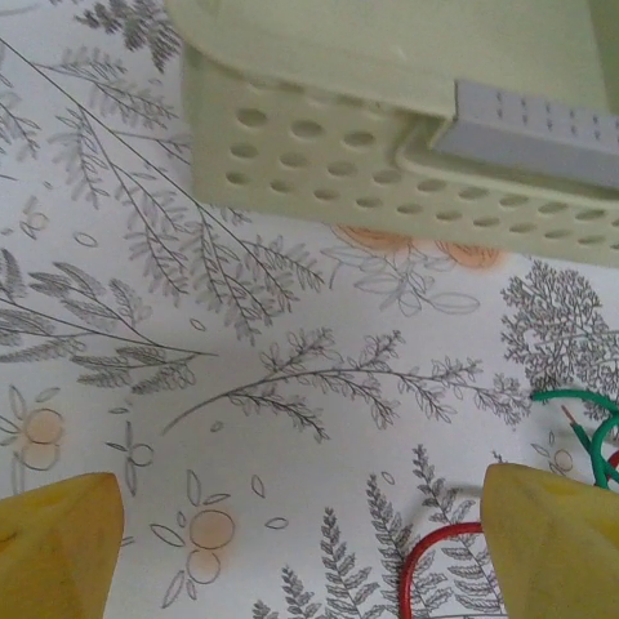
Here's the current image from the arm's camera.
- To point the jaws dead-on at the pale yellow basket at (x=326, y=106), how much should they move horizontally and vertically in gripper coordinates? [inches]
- 0.3 inches right and 2.5 inches up.
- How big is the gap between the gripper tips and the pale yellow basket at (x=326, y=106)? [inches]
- About 3.5 inches.
